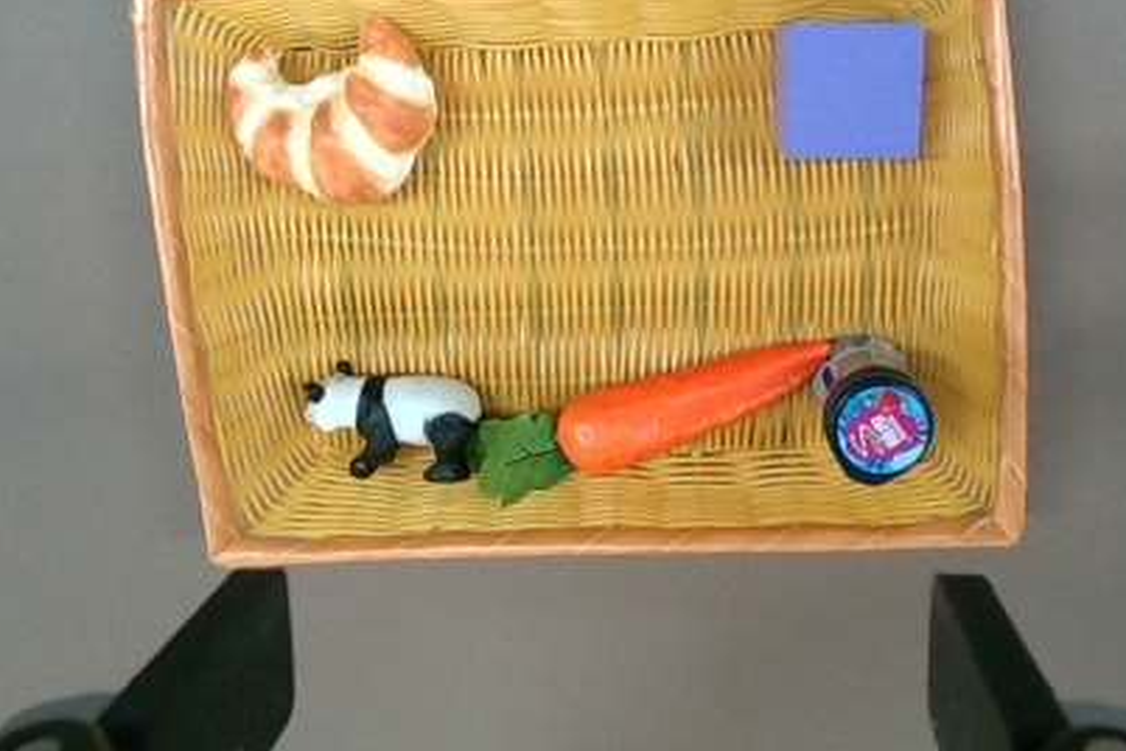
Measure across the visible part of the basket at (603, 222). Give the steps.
Actual span ≈ 39.9 cm
Opposite edges: (162, 277), (1021, 236)
Span in pixels = √((1021 - 162)² + (277 - 236)²) = 860 px
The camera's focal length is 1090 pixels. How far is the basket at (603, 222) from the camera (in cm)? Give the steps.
Distance = focal length × actual span / span in pixels = 1090 × 39.9 / 860 = 50.6 cm
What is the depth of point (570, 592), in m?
0.590
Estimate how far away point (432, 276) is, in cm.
56.6
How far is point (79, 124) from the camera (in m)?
0.565
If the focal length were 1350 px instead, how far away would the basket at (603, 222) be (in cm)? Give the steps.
Distance = focal length × actual span / span in pixels = 1350 × 39.9 / 860 = 62.6 cm
